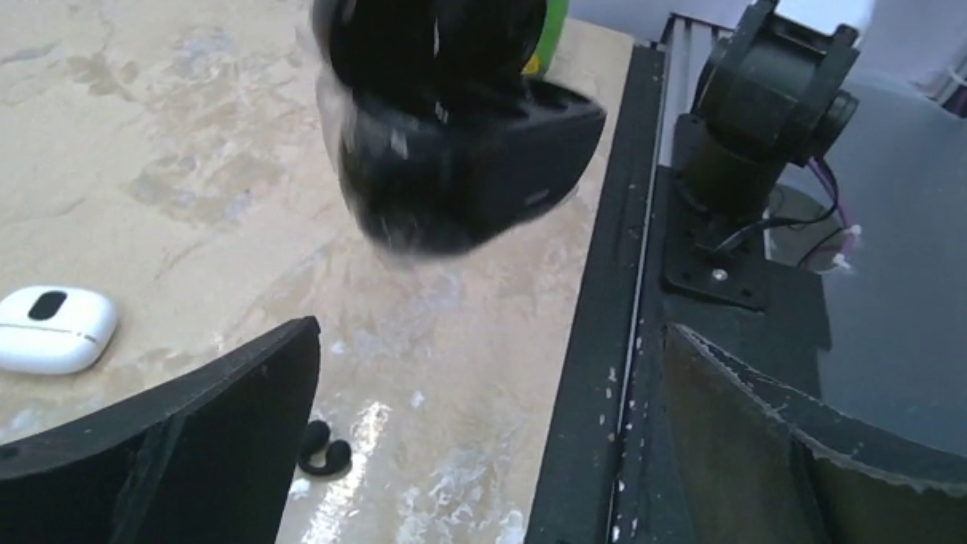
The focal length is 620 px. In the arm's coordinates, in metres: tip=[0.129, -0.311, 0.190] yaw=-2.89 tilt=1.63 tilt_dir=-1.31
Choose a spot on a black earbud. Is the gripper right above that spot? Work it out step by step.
Black earbud: at (321, 441)
Spot straight below the gripper: (486, 337)
Gap right in the image ≈ -0.064 m
Gap up in the image ≈ 0.053 m (as if seen from straight overhead; perspective puts the point's pixel below the landing spot)
Image right, in the arm's axes = (cos(yaw), sin(yaw)) = (cos(-2.89), sin(-2.89)) = (-0.969, -0.249)
Image up, in the arm's axes = (-sin(yaw), cos(yaw)) = (0.249, -0.969)
Move = gap right × image right + gap up × image up = -0.064 × (-0.969, -0.249) + 0.053 × (0.249, -0.969) = (0.075, -0.035) m
Goal = tip + move = (0.129, -0.311) + (0.075, -0.035) = (0.204, -0.346) m
Distance to move = √(0.075² + (-0.035)²) = 0.083 m
Lined up (within 0.02 m)? 0.083 ≥ 0.02, so no
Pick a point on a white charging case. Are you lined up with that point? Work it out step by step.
White charging case: at (58, 329)
Spot straight below the gripper: (486, 337)
Gap right in the image ≈ -0.194 m
Gap up in the image ≈ 0.090 m
Image right, in the arm's axes = (cos(yaw), sin(yaw)) = (cos(-2.89), sin(-2.89)) = (-0.969, -0.249)
Image up, in the arm's axes = (-sin(yaw), cos(yaw)) = (0.249, -0.969)
Move = gap right × image right + gap up × image up = -0.194 × (-0.969, -0.249) + 0.090 × (0.249, -0.969) = (0.210, -0.039) m
Goal = tip + move = (0.129, -0.311) + (0.210, -0.039) = (0.339, -0.350) m
Distance to move = √(0.210² + (-0.039)²) = 0.214 m
Lined up (within 0.02 m)? 0.214 ≥ 0.02, so no
